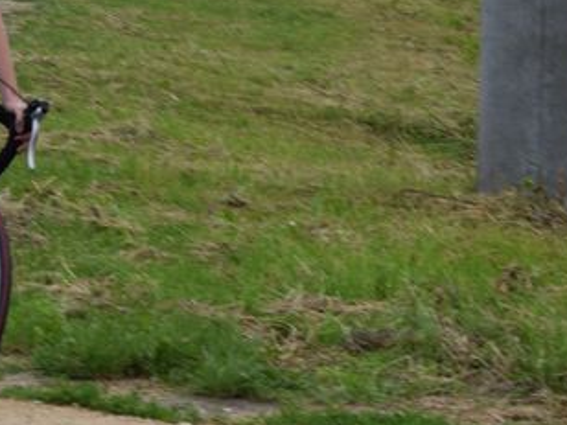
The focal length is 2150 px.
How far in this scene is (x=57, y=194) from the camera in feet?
31.7

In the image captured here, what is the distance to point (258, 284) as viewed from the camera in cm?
838

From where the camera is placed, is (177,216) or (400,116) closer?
(177,216)

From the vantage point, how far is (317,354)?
7.62 m

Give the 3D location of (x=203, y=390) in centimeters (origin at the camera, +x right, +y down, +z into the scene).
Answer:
(-27, 59, 717)

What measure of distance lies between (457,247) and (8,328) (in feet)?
7.38

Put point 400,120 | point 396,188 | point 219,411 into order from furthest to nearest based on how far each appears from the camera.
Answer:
point 400,120
point 396,188
point 219,411

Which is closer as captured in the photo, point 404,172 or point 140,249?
point 140,249

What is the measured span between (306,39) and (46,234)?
6.96 meters

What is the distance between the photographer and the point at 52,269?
8541 mm

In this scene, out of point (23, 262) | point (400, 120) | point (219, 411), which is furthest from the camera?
point (400, 120)

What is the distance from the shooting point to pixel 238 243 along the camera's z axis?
908 centimetres

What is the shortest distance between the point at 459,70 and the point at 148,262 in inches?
265

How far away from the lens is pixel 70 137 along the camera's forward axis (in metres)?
11.1

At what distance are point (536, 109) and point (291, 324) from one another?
2.55 m

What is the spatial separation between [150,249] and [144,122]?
294cm

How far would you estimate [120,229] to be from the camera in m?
9.19

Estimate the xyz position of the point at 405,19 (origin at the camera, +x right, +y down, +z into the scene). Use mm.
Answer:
(988, -1560, 17364)

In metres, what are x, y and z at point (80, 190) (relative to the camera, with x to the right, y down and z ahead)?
(-0.93, -0.10, 9.85)

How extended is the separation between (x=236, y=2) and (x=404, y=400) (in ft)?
34.1

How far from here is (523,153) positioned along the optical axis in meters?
10.0

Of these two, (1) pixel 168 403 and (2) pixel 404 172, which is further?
(2) pixel 404 172

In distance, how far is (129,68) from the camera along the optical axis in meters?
13.6
